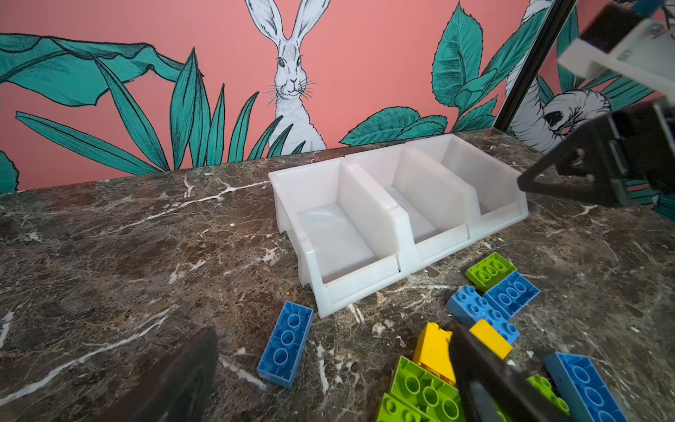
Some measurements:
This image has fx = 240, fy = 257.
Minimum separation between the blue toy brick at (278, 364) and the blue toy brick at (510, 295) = 20.1 centimetres
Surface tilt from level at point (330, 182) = 89°
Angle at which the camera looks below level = 42°
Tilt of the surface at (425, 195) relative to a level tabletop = 87°
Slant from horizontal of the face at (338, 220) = 1°
